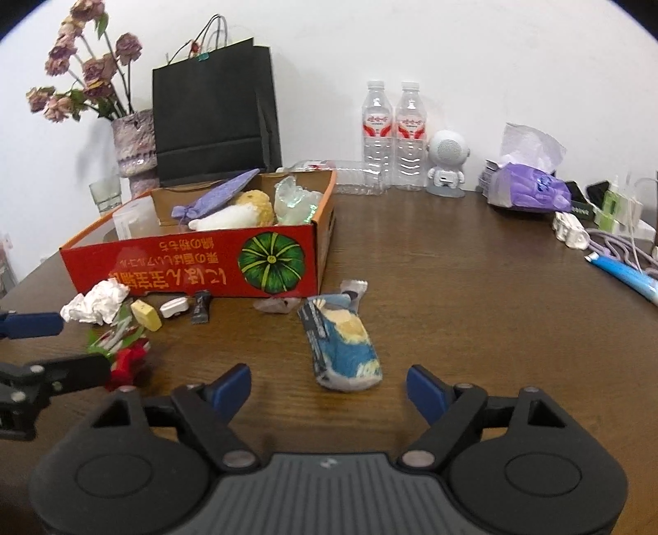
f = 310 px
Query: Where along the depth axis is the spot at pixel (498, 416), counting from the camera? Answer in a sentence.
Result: Measured from the camera, the spot at pixel (498, 416) is 0.082 metres away.
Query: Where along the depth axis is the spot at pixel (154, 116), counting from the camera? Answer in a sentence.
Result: Measured from the camera, the spot at pixel (154, 116) is 0.487 metres away.
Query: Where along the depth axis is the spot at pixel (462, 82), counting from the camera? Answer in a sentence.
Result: Measured from the camera, the spot at pixel (462, 82) is 0.477 metres away.
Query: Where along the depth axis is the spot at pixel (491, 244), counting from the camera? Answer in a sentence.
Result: Measured from the camera, the spot at pixel (491, 244) is 0.370 metres away.
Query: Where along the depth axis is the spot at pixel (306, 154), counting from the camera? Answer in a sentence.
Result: Measured from the camera, the spot at pixel (306, 154) is 0.625 metres away.
